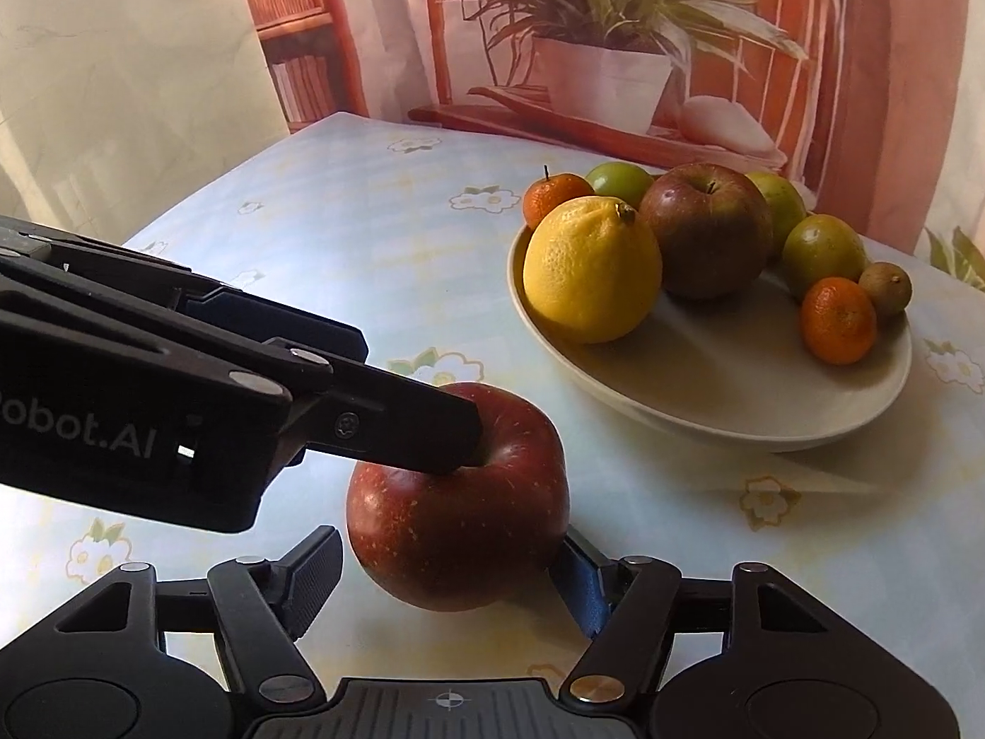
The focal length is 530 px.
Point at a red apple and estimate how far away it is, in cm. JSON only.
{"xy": [450, 543], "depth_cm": 10.9}
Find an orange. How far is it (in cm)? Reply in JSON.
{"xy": [838, 313], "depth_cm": 17.2}
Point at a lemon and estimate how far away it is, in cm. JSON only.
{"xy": [595, 269], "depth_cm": 17.8}
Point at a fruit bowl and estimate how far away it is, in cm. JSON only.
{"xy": [728, 371], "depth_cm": 19.7}
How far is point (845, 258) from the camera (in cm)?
18.4
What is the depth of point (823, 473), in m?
0.164
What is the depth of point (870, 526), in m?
0.145
